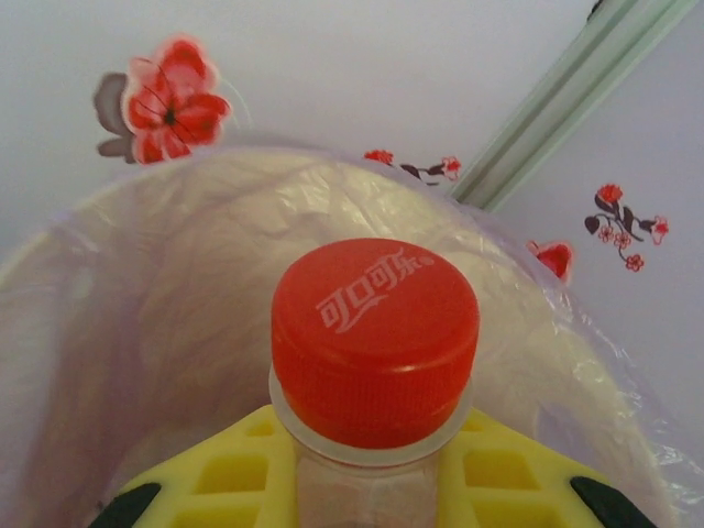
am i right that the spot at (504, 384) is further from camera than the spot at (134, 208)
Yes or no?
Yes.
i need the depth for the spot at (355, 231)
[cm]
22.5
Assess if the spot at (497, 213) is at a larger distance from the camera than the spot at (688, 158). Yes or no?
Yes.
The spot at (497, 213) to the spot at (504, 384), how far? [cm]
21.5
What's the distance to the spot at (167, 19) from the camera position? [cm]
26.5
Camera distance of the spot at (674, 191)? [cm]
28.5
